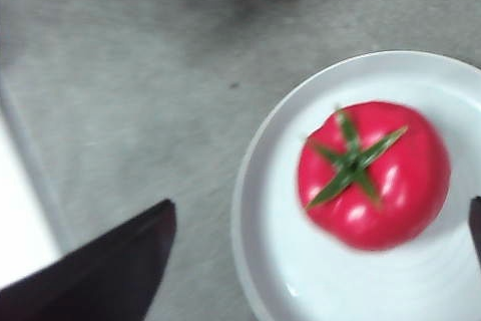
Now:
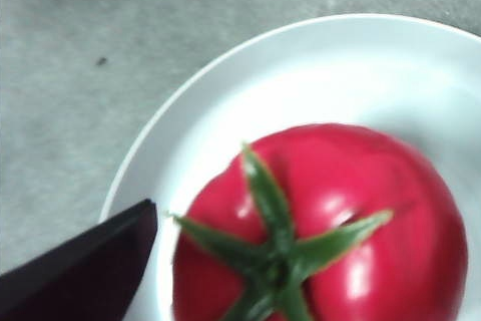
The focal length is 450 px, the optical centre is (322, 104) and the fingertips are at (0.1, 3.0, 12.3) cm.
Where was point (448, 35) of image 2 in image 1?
[445, 62]
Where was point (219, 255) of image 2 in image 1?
[326, 158]
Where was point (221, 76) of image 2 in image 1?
[312, 88]
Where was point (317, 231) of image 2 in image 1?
[372, 144]
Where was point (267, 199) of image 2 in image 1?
[348, 132]
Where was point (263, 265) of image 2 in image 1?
[348, 159]
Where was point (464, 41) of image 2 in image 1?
[454, 65]
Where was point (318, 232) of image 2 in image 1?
[372, 144]
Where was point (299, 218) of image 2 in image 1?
[363, 139]
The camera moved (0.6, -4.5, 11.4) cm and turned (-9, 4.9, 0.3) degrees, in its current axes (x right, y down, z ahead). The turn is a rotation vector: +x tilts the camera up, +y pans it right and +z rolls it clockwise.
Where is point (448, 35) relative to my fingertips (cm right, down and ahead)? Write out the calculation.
Match in image 1: (445, 62)
Lens distortion: small
Corrected for the turn = (445, 62) rotated by (9, -4.9, -0.3) degrees = (407, -10)
Parallax in y = -10 - 35 = -45 px
Pixels from centre = -10 - 104 = -114 px
Depth = (focal length * move down - pixels from centre * move ahead) / parallax = (450 * (-4.5) - (-114) * 11.4) / (-45) = (-2025 - (-1299.6)) / (-45) = -725.4 / (-45) = 16.1 cm
Right of the camera = (x - centre x) * depth / focal length = (448 - 322) * 16.1 / 450 = 4.5 cm
Down from the camera = (y - centre y) * depth / focal length = (35 - 104) * 16.1 / 450 = -2.5 cm
Offset = (right, down, depth) - fingertips = (4.5, -2.5, 16.1) - (0.1, 3.0, 12.3) = (4.4, -5.5, 3.8) cm
If I closed now, would that point be between the fingertips? no
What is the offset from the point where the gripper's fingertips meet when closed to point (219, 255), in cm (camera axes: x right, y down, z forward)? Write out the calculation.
Match in image 1: (326, 158)
Lens distortion: small
Corrected for the turn = (326, 158) rotated by (9, -4.9, -0.3) degrees = (288, 87)
Parallax in y = 87 - 255 = -168 px
Pixels from centre = 87 - 104 = -17 px
Depth = (focal length * move down - pixels from centre * move ahead) / parallax = (450 * (-4.5) - (-17) * 11.4) / (-168) = (-2025 - (-193.8)) / (-168) = -1831.2 / (-168) = 10.9 cm
Right of the camera = (x - centre x) * depth / focal length = (219 - 322) * 10.9 / 450 = -2.5 cm
Down from the camera = (y - centre y) * depth / focal length = (255 - 104) * 10.9 / 450 = 3.7 cm
Offset = (right, down, depth) - fingertips = (-2.5, 3.7, 10.9) - (0.1, 3.0, 12.3) = (-2.6, 0.7, -1.4) cm
If I closed now, would that point be between the fingertips? maybe
